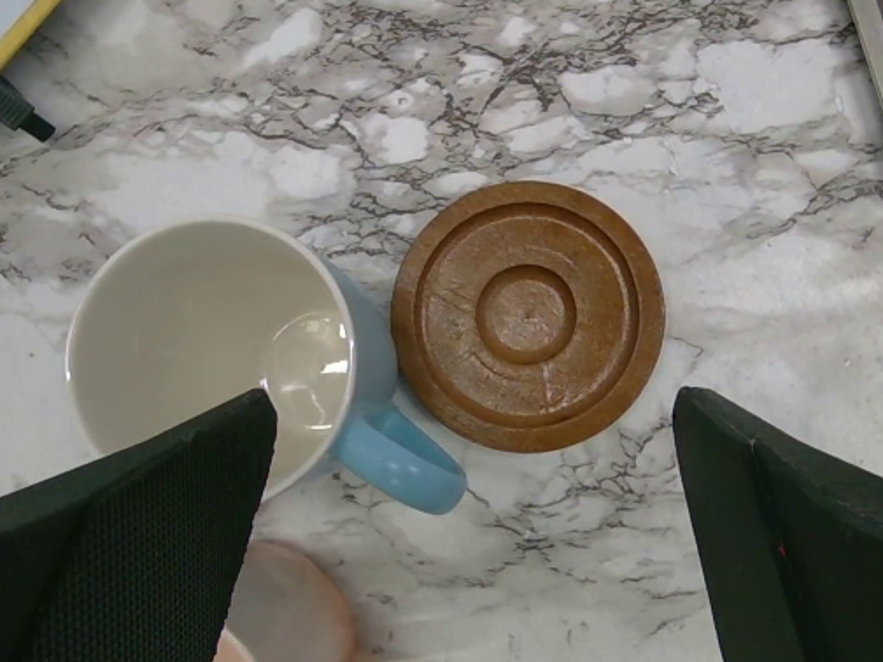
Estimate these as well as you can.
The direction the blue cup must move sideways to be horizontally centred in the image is right.
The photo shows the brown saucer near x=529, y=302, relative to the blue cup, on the right.
